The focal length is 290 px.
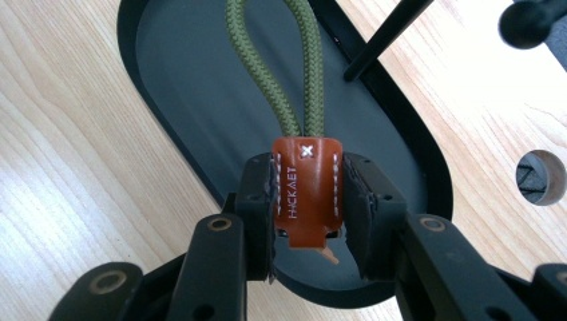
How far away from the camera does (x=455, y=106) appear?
0.248 m

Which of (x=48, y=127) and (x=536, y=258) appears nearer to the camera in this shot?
(x=48, y=127)

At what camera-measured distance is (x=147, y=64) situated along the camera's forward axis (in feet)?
0.745

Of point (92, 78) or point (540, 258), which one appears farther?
point (540, 258)

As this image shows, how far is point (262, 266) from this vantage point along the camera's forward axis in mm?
78

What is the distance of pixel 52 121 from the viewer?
0.709 ft

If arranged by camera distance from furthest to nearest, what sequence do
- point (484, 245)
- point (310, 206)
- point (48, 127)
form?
point (484, 245)
point (48, 127)
point (310, 206)

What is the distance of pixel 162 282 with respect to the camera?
0.209 feet

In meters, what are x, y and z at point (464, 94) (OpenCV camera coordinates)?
(0.157, -0.057, 0.250)

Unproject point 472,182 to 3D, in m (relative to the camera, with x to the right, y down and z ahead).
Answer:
(0.161, 0.019, 0.245)

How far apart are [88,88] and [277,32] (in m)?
0.153

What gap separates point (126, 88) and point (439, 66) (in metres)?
0.258

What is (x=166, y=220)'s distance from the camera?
0.716ft

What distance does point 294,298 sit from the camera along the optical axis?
22.3 cm

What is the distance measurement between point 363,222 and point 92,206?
211 millimetres

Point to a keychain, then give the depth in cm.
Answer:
(306, 183), 9.7 cm

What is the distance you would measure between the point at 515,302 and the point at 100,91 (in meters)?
0.260

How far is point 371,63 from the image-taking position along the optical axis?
204 mm
